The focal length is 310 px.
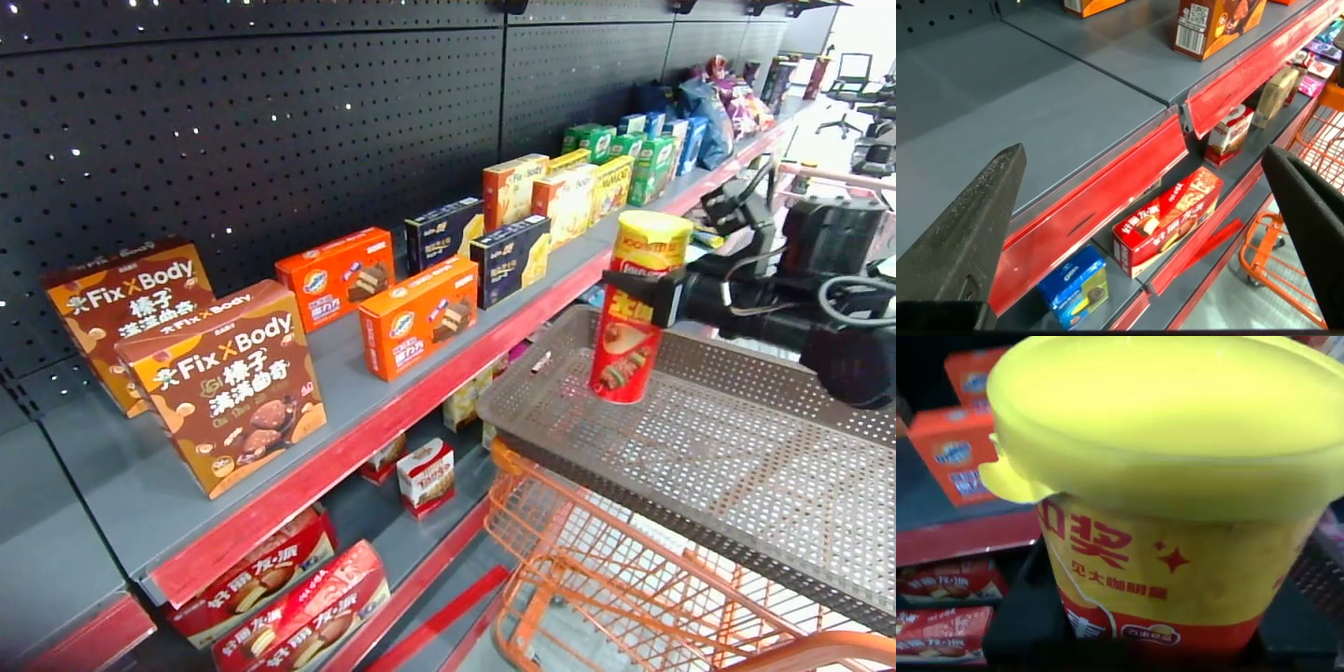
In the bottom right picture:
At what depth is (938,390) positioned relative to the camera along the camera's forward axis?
484mm

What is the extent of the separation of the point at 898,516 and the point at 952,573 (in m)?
0.32

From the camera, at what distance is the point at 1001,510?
339mm

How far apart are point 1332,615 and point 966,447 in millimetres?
451

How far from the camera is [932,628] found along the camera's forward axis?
56.7cm

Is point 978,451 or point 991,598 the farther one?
point 991,598

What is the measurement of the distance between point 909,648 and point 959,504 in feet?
1.37

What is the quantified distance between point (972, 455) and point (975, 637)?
0.41 meters

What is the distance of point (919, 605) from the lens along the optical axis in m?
0.70

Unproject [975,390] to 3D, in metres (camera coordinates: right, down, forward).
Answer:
(-0.186, -0.147, 0.393)

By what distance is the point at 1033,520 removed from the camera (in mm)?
350

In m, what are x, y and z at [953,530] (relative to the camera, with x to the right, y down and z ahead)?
(-0.190, 0.030, 0.348)

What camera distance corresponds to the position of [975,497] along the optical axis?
1.138 feet

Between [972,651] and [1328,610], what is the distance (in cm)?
61.1

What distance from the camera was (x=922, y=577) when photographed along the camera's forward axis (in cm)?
63.8

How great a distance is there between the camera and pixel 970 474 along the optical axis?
0.33 m

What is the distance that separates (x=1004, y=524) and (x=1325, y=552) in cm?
38.0

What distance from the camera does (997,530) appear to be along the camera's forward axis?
1.157 ft

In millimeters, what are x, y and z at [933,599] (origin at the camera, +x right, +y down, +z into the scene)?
(-423, 217, 691)
